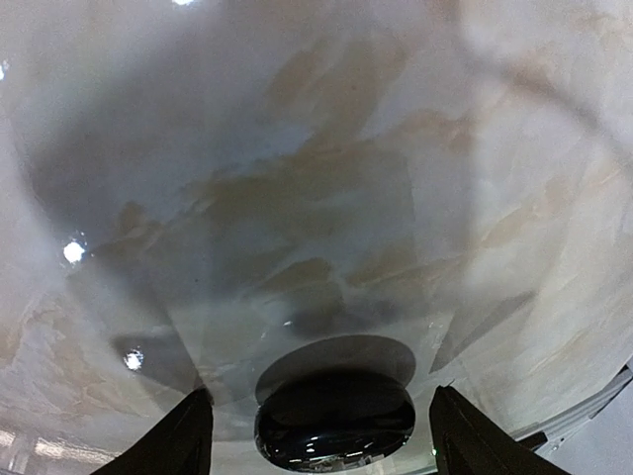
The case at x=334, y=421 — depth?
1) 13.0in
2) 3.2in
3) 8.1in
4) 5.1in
2) 3.2in
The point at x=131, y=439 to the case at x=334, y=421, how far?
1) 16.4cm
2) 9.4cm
2) 9.4cm
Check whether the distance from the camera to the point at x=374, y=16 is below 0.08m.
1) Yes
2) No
1) Yes
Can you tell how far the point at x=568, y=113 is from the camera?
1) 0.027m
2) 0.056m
2) 0.056m
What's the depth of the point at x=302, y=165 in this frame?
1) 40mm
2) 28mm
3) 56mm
3) 56mm
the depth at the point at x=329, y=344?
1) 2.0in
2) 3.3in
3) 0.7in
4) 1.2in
2) 3.3in
